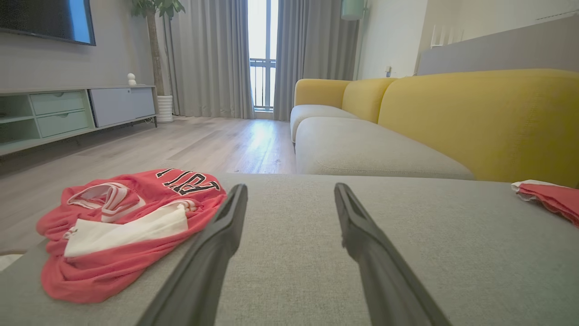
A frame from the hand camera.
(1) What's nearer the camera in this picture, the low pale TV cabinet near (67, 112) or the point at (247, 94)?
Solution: low pale TV cabinet near (67, 112)
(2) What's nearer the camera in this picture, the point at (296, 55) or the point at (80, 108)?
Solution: point at (80, 108)
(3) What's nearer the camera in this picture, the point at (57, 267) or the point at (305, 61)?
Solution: point at (57, 267)
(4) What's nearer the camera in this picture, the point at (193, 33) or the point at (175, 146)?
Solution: point at (175, 146)
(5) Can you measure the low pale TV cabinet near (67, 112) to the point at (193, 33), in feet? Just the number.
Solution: 8.3
